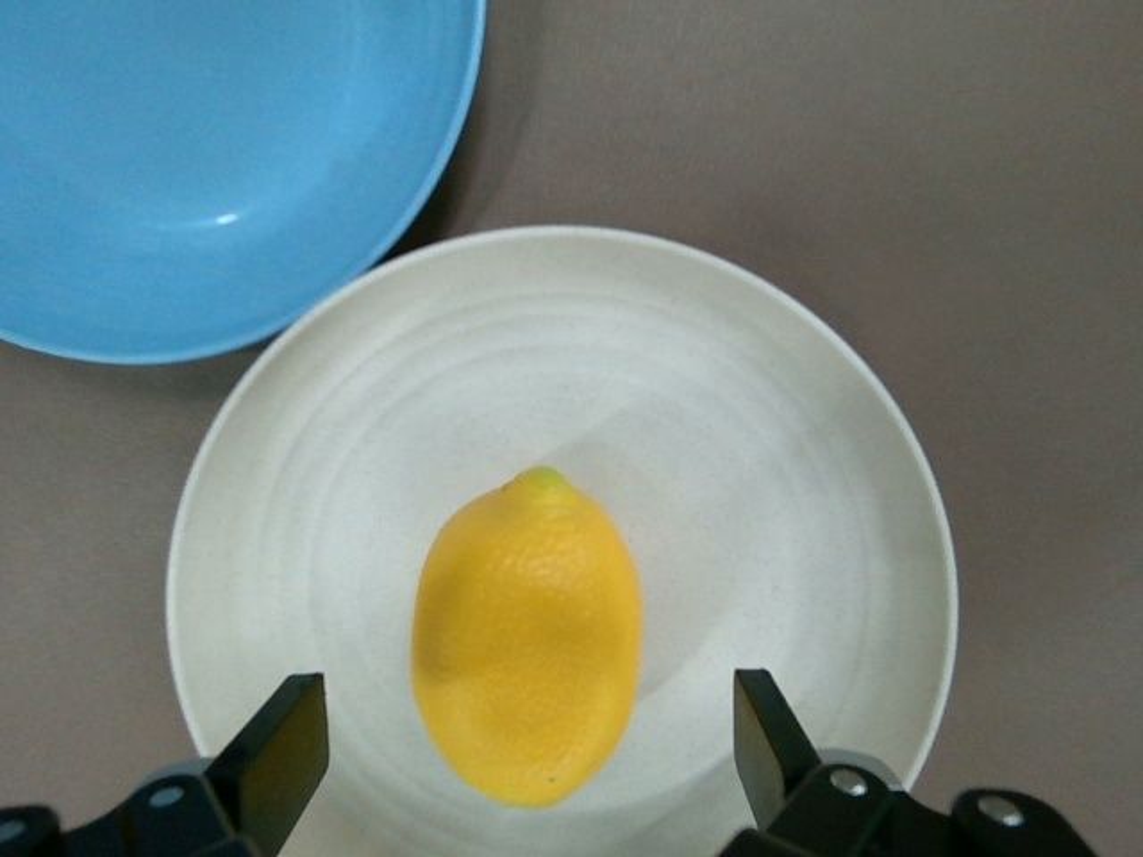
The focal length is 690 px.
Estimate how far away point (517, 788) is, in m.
0.17
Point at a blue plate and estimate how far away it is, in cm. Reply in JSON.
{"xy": [195, 163], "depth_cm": 19.9}
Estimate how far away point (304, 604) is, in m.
0.21
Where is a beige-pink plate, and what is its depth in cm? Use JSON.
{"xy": [786, 466], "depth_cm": 20.4}
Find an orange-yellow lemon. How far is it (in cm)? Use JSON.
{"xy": [531, 632], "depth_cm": 16.5}
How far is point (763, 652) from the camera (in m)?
0.22
